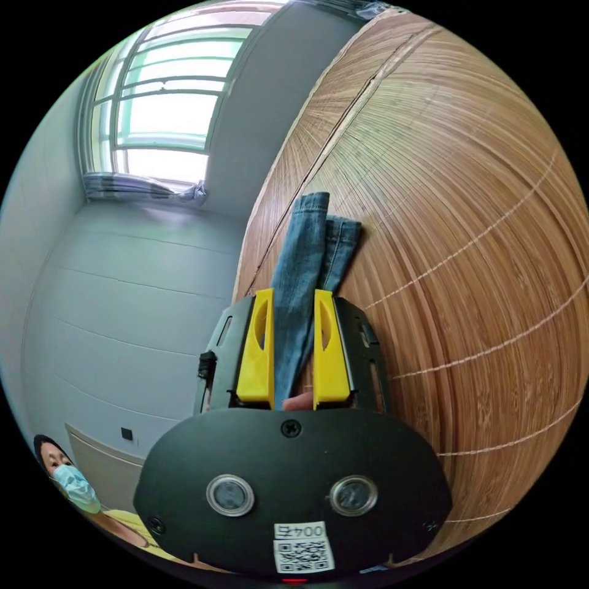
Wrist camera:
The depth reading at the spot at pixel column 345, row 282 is 171 mm.
